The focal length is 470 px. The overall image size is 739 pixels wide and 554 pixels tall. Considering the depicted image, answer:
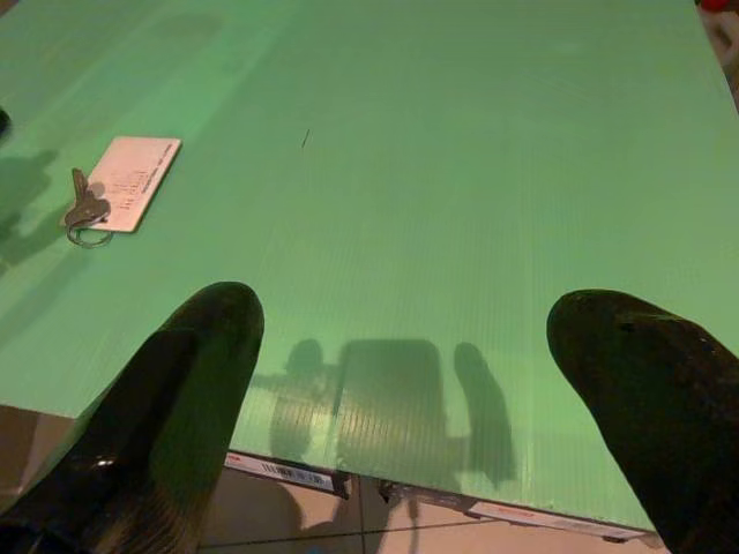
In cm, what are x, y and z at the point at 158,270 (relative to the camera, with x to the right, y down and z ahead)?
(-12.2, -0.2, 27.2)

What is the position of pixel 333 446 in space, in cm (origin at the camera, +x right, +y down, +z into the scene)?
(-1.6, 7.9, 21.4)

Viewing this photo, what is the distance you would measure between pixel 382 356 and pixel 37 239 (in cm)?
22.9

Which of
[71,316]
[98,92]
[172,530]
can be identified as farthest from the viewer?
[98,92]

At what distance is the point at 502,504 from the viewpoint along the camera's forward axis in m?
0.20

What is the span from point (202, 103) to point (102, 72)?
0.11 meters

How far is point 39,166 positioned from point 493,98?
327mm

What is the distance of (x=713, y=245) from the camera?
0.26 m

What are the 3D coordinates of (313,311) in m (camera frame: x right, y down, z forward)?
(-0.029, 0.020, 0.252)

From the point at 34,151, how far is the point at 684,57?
49.2 cm

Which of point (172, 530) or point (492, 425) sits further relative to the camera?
point (492, 425)

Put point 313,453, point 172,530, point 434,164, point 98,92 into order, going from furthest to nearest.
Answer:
point 98,92 > point 434,164 > point 313,453 > point 172,530

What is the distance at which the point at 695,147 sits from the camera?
304 millimetres

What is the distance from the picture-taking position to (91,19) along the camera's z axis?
43.7cm

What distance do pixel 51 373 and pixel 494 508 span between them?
0.23m

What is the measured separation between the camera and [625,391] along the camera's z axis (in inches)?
3.07

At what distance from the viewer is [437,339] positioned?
239mm

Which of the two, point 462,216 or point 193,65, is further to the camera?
point 193,65

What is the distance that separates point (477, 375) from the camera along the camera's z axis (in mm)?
229

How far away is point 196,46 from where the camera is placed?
39.7cm

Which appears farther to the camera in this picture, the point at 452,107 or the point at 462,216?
the point at 452,107

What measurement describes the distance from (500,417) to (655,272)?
0.12m

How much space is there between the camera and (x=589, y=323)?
87 millimetres
